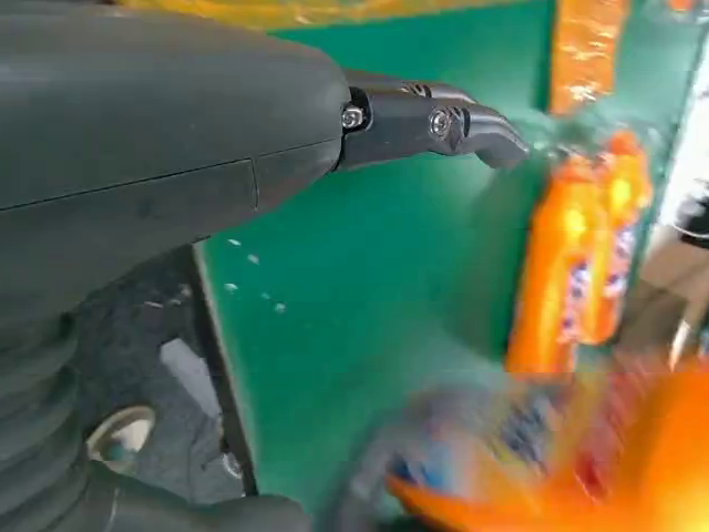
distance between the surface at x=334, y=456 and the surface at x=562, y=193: 32.9cm.
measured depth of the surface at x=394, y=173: 34.2cm.
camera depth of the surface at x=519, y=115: 41.3cm.
